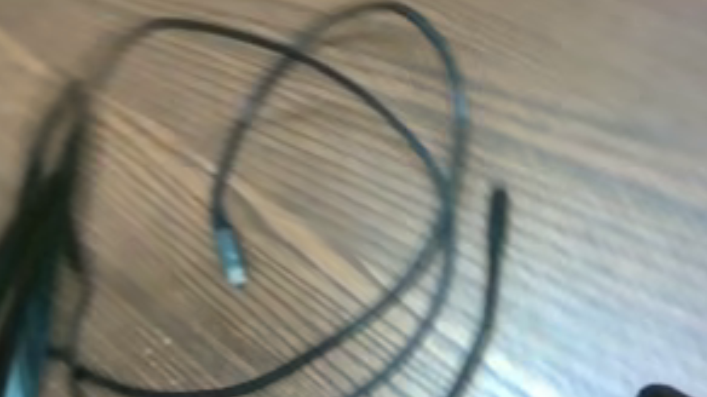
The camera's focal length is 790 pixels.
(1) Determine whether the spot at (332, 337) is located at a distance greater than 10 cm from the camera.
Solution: yes
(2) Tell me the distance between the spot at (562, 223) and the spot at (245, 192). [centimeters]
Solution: 14.9 cm
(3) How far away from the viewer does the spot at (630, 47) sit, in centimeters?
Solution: 38.6 cm
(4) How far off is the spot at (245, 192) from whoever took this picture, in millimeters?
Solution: 394 mm
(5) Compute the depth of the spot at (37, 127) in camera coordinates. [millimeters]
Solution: 428 mm
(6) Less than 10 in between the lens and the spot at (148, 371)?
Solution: no
